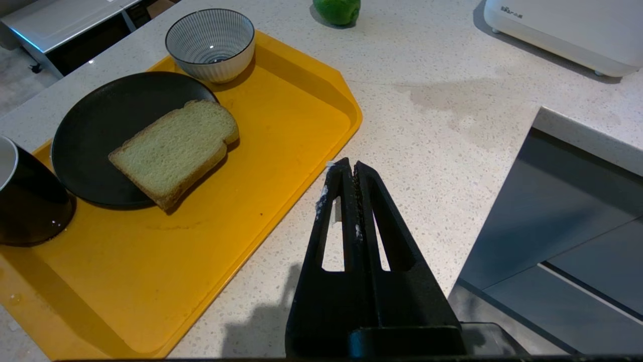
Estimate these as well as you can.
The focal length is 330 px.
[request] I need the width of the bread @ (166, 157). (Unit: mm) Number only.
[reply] 132
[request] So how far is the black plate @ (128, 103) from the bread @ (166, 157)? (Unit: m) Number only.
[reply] 0.131
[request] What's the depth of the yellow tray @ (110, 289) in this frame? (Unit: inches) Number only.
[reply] 13.0
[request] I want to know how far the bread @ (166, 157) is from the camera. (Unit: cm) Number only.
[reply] 36.6
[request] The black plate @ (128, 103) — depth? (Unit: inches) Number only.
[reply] 17.1
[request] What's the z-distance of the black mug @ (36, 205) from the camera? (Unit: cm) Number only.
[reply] 31.9
